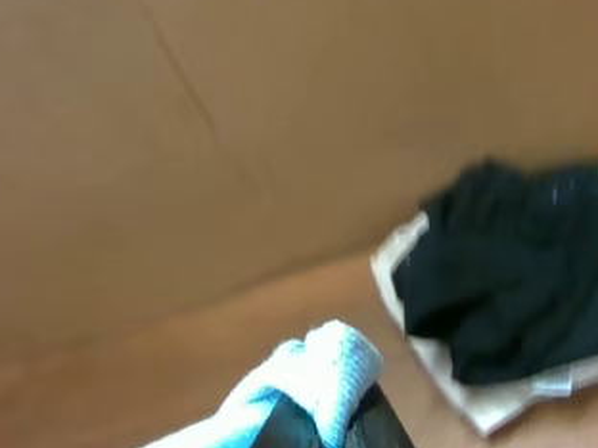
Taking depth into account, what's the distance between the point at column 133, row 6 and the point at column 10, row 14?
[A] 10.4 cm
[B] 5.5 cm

A

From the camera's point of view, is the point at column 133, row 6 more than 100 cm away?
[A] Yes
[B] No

B

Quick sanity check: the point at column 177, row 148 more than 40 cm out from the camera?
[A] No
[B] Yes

B

